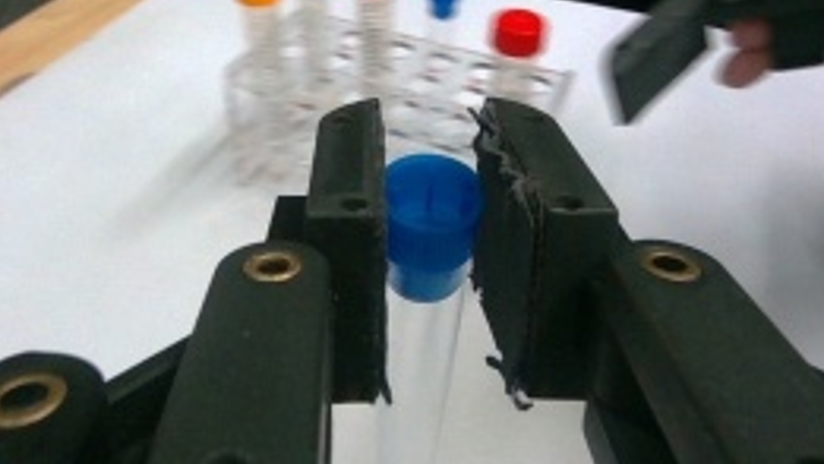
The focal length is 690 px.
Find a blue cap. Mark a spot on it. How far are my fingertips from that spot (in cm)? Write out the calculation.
Where the fingertips would meet: at (424, 182), depth ≈ 11.4 cm
Blue cap: at (434, 197), depth ≈ 9.6 cm
Forward = object depth - fingertip depth = 9.6 - 11.4 = -1.8 cm
Right of the fingertips ≈ 0.0 cm
Down from the fingertips ≈ 0.1 cm
Total distance = sqrt(forward^2 + right^2 + down^2) = sqrt((-1.8)^2 + 0.0^2 + 0.1^2) = 1.8 cm
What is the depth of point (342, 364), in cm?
8.0
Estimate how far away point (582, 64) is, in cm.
47.4
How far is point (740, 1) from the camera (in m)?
0.201
